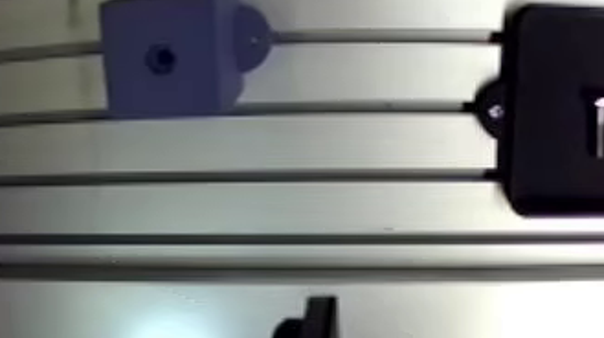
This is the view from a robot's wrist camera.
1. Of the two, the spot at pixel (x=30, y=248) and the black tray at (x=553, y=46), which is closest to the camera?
the black tray at (x=553, y=46)
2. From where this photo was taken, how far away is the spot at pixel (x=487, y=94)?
0.469 m
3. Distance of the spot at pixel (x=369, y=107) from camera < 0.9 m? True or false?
true
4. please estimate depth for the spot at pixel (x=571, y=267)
0.511 m
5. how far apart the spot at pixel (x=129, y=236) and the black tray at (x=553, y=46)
0.345 m
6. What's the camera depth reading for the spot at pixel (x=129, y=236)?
0.541 m
